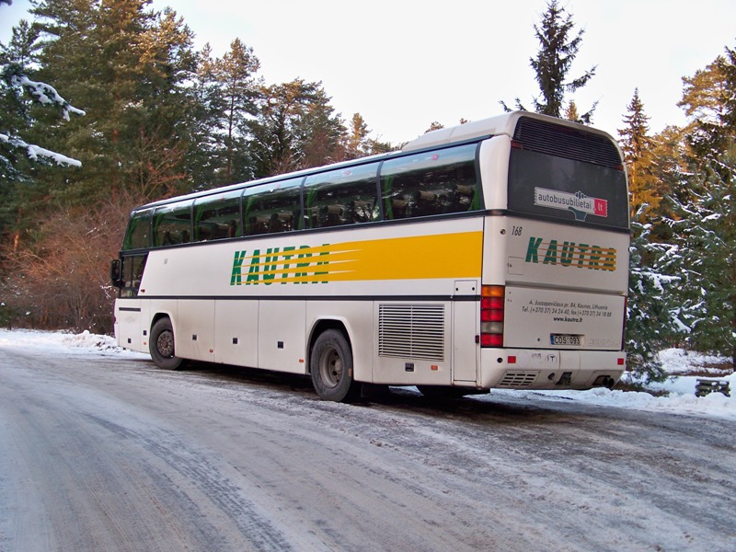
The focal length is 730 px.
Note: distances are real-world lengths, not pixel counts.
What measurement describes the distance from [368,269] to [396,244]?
71cm

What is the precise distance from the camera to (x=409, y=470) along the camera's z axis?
6.59 metres

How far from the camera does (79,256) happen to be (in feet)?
103

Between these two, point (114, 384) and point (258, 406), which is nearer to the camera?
point (258, 406)

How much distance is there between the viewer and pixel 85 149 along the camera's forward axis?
36688mm

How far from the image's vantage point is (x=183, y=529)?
16.4ft

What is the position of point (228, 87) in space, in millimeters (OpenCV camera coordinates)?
(-8671, -11705, 45375)

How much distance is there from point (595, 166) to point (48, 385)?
9.65 metres

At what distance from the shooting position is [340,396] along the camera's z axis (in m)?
11.0

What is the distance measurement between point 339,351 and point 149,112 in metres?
30.9

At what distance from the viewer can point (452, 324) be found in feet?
30.3

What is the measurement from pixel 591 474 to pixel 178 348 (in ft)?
36.4

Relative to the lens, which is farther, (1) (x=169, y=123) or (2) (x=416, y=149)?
(1) (x=169, y=123)

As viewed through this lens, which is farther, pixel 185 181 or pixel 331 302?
pixel 185 181

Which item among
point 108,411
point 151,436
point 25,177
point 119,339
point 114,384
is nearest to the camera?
point 151,436

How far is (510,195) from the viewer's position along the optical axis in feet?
29.3

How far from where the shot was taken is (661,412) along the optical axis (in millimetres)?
10320

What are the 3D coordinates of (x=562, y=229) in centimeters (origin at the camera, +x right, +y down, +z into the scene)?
(252, -60, 945)

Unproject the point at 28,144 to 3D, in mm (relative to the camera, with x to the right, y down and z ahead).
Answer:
(-6816, -2636, 14664)

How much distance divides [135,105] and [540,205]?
32381 mm

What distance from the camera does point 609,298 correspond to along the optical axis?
998 cm

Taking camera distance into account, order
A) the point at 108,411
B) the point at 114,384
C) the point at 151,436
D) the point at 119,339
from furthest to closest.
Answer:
1. the point at 119,339
2. the point at 114,384
3. the point at 108,411
4. the point at 151,436

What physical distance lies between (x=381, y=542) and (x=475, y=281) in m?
4.68
